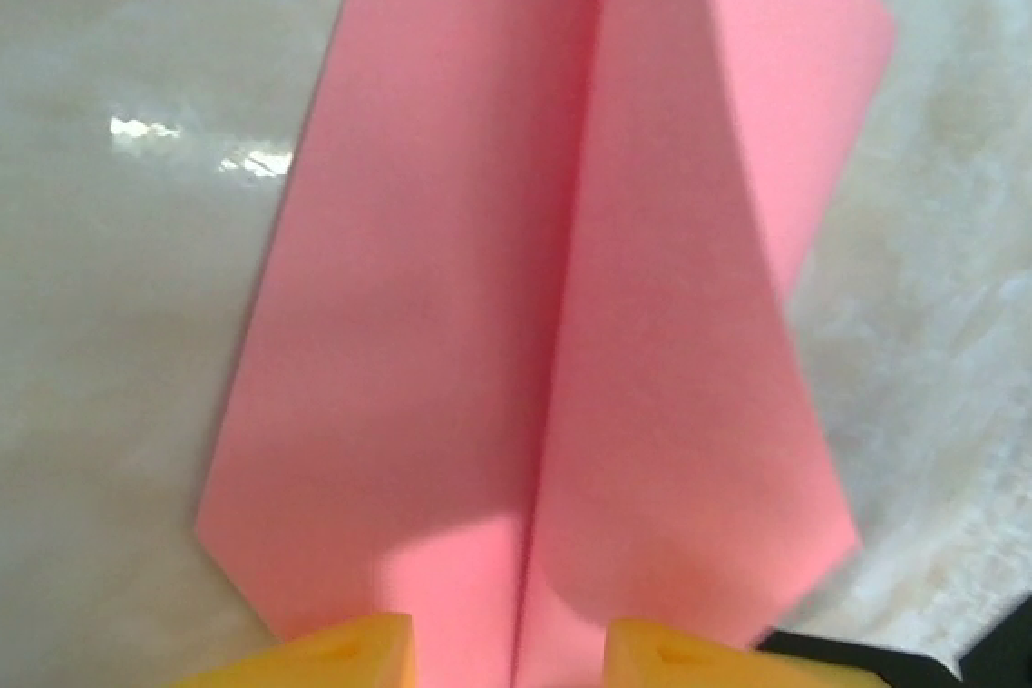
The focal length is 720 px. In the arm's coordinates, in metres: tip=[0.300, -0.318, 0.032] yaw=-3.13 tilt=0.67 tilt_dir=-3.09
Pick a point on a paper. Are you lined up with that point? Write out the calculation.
Paper: at (481, 311)
Spot straight below the gripper: (439, 582)
Offset right in the image ≈ 0.008 m
Offset up in the image ≈ 0.040 m
Image right, in the arm's axes = (cos(yaw), sin(yaw)) = (cos(-3.13), sin(-3.13)) = (-1.000, -0.012)
Image up, in the arm's axes = (-sin(yaw), cos(yaw)) = (0.012, -1.000)
Move = offset right × image right + offset up × image up = 0.008 × (-1.000, -0.012) + 0.040 × (0.012, -1.000) = (-0.008, -0.040) m
New position = tip + move = (0.300, -0.318) + (-0.008, -0.040) = (0.292, -0.358) m
Length of the move = √((-0.008)² + (-0.040)²) = 0.041 m
Lined up (within 0.02 m)? 0.041 ≥ 0.02, so no
